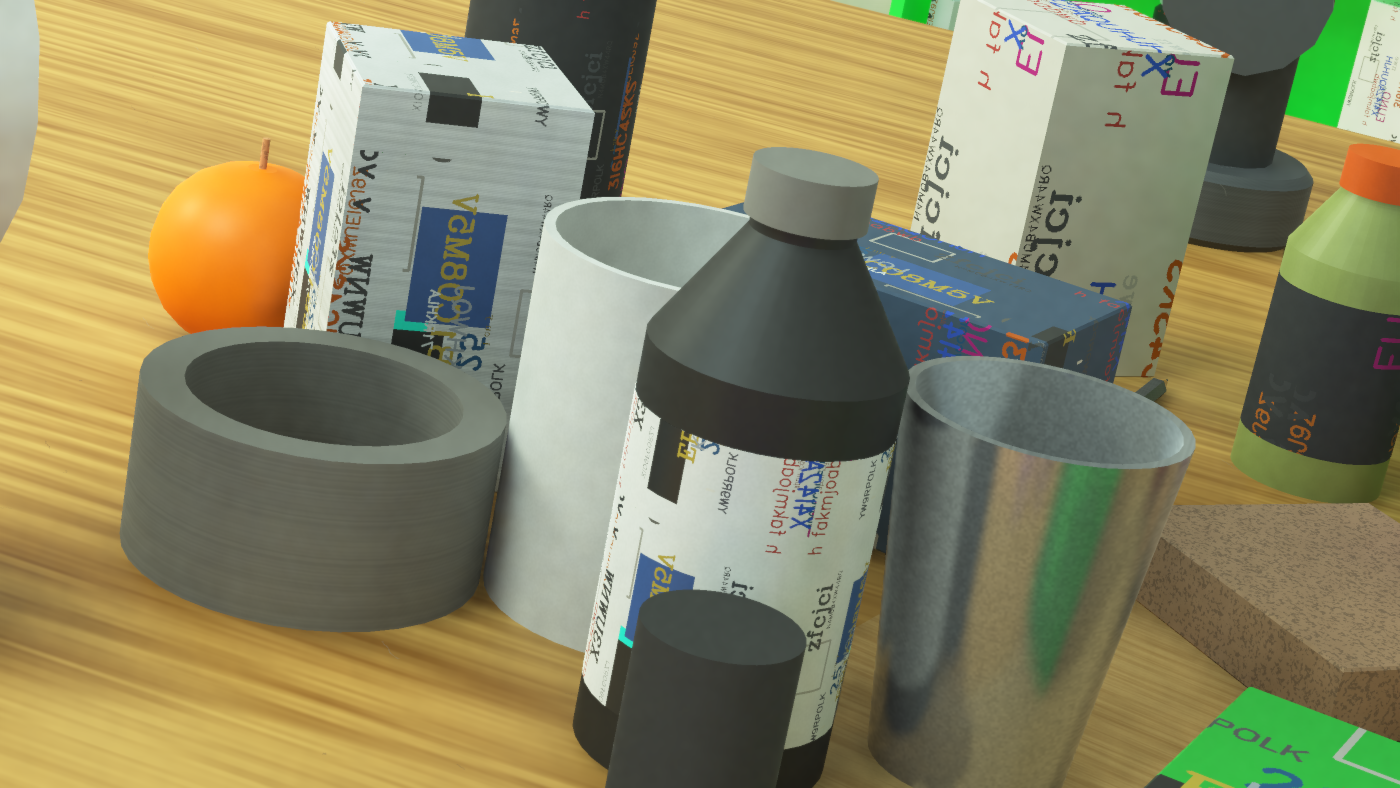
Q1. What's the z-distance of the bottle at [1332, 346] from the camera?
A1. 95.9 cm

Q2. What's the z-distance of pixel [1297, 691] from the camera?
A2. 78.4 cm

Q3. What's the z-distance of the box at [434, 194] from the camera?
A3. 80.4 cm

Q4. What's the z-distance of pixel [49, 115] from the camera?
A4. 113.6 cm

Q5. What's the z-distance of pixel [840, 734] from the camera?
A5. 72.7 cm

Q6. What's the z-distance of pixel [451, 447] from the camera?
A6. 74.0 cm

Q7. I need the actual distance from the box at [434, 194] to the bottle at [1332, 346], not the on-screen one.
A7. 33.4 cm

